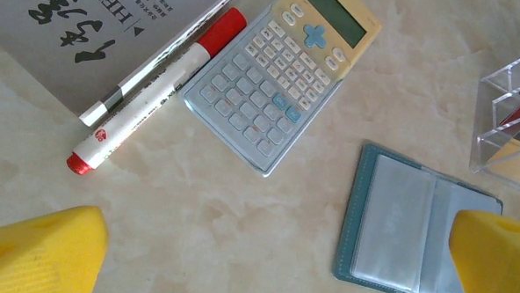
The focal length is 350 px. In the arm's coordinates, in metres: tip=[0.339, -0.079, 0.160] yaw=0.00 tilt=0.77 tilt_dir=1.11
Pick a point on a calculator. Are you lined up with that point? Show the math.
Calculator: pixel (262, 90)
Going straight down, the gripper lands at: (188, 196)
Offset right in the image ≈ 0.043 m
Offset up in the image ≈ 0.071 m
Image right, in the arm's axes = (cos(yaw), sin(yaw)) = (cos(0.00), sin(0.00)) = (1.000, 0.000)
Image up, in the arm's axes = (-sin(yaw), cos(yaw)) = (0.000, 1.000)
Move = offset right * image right + offset up * image up = 0.043 * (1.000, 0.000) + 0.071 * (0.000, 1.000) = (0.043, 0.071) m
New position = tip + move = (0.339, -0.079) + (0.043, 0.071) = (0.382, -0.008) m
Distance to move = sqrt(0.043^2 + 0.071^2) = 0.083 m
Lined up (within 0.02 m)? 0.083 >= 0.02, so no
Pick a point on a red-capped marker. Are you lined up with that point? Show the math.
Red-capped marker: pixel (129, 114)
Going straight down, the gripper lands at: (188, 196)
Offset right in the image ≈ -0.040 m
Offset up in the image ≈ 0.048 m
Image right, in the arm's axes = (cos(yaw), sin(yaw)) = (cos(0.00), sin(0.00)) = (1.000, 0.000)
Image up, in the arm's axes = (-sin(yaw), cos(yaw)) = (0.000, 1.000)
Move = offset right * image right + offset up * image up = -0.040 * (1.000, 0.000) + 0.048 * (0.000, 1.000) = (-0.040, 0.048) m
New position = tip + move = (0.339, -0.079) + (-0.040, 0.048) = (0.299, -0.031) m
Distance to move = sqrt((-0.040)^2 + 0.048^2) = 0.062 m
Lined up (within 0.02 m)? 0.062 >= 0.02, so no
